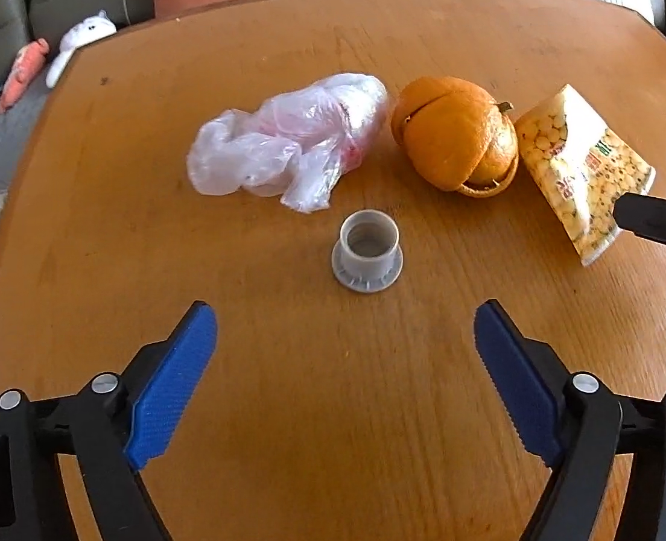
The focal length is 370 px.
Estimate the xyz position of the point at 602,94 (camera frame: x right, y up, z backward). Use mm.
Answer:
(218, 133, -217)

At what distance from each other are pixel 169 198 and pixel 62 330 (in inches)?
3.78

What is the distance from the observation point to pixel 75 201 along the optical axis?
190 millimetres

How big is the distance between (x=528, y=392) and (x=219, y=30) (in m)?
0.326

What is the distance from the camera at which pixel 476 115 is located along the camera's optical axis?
14.7 cm

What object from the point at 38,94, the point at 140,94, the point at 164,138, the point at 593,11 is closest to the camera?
the point at 164,138

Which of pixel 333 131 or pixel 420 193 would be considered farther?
pixel 420 193

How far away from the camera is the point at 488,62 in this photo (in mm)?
229

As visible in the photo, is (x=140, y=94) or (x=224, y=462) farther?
(x=140, y=94)

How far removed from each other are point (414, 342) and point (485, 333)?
0.166ft

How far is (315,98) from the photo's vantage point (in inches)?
6.15

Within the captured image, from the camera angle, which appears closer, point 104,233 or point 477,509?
point 477,509

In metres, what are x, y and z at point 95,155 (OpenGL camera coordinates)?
(-0.162, 0.071, -0.205)

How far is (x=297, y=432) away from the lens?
0.141 m

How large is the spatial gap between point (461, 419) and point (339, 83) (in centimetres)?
16.3

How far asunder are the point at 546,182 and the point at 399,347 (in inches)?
4.19

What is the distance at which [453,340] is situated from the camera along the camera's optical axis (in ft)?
0.502

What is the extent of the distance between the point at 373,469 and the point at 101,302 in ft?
0.489

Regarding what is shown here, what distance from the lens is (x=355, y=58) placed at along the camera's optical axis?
23.1 centimetres

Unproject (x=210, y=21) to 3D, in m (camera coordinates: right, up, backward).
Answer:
(-0.113, 0.218, -0.266)

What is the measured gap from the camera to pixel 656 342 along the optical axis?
0.141m

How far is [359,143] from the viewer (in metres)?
0.166

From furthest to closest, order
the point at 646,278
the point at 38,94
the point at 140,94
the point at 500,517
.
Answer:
the point at 38,94
the point at 140,94
the point at 646,278
the point at 500,517
